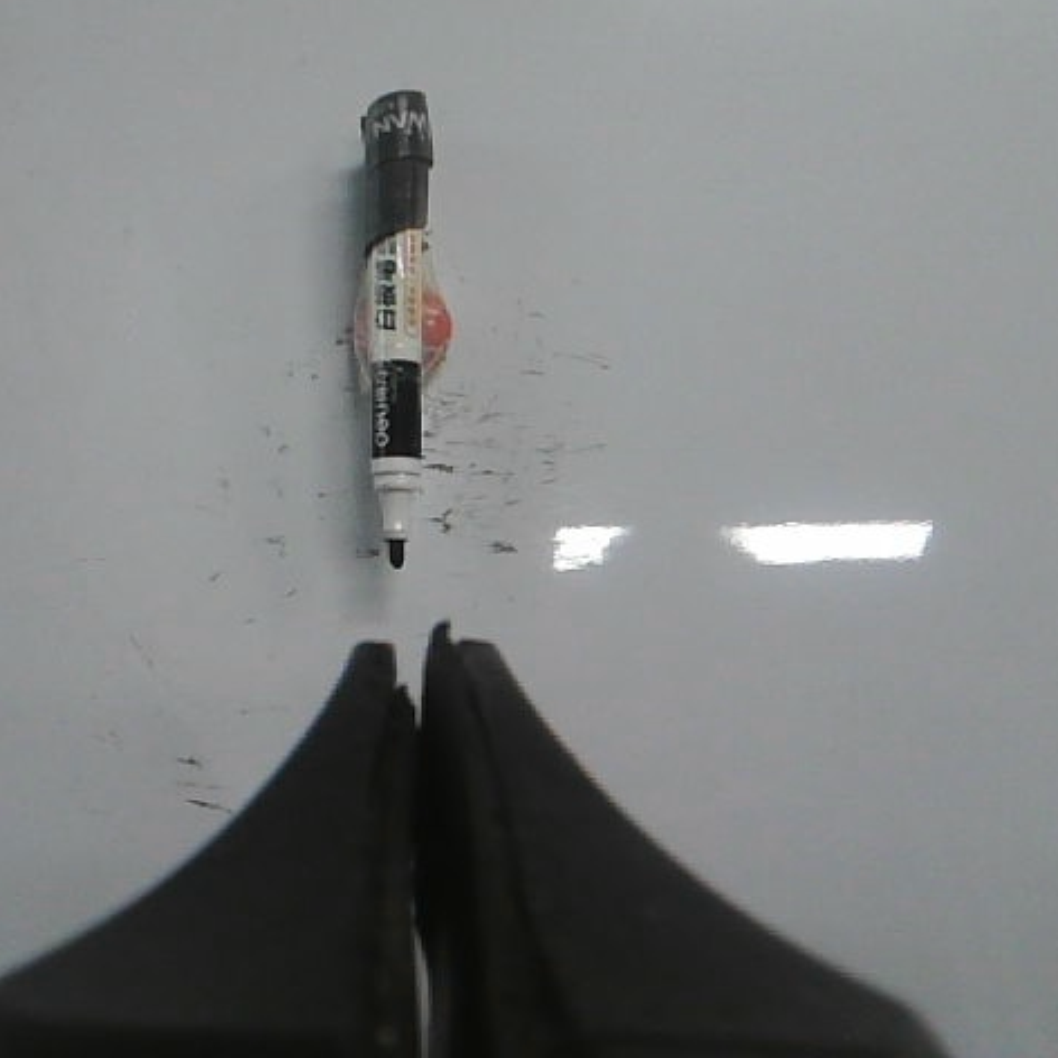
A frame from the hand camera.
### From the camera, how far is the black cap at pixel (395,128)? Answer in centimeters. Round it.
It's 32cm away.

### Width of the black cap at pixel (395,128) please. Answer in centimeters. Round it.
Looks like 2cm.

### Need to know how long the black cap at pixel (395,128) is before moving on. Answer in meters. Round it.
0.04m end to end.

